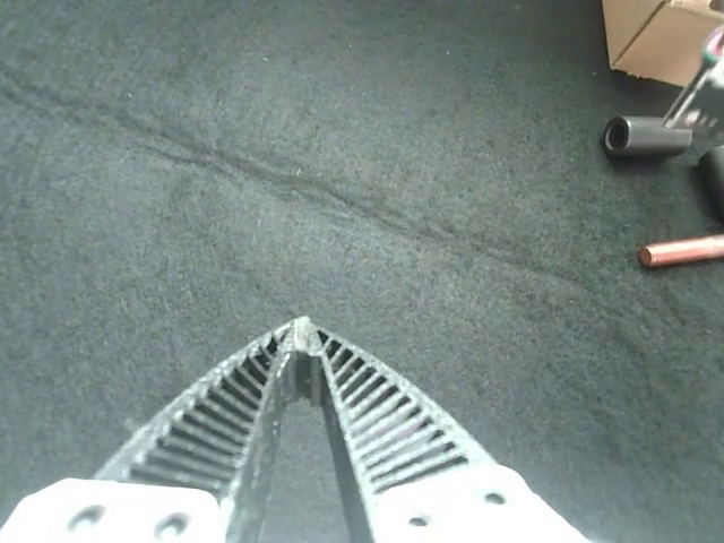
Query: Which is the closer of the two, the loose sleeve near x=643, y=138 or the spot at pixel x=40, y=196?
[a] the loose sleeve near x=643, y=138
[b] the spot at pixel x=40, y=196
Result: [b] the spot at pixel x=40, y=196
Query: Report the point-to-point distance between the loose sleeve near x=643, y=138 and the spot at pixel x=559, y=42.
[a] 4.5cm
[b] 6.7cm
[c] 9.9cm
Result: [b] 6.7cm
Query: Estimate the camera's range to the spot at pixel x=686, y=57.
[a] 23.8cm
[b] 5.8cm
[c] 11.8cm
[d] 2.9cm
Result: [a] 23.8cm
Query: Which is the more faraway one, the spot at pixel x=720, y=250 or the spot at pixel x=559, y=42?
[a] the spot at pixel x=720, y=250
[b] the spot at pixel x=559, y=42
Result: [b] the spot at pixel x=559, y=42
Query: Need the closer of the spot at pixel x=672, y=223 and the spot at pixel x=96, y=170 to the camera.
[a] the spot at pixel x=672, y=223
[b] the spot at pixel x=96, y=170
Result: [b] the spot at pixel x=96, y=170
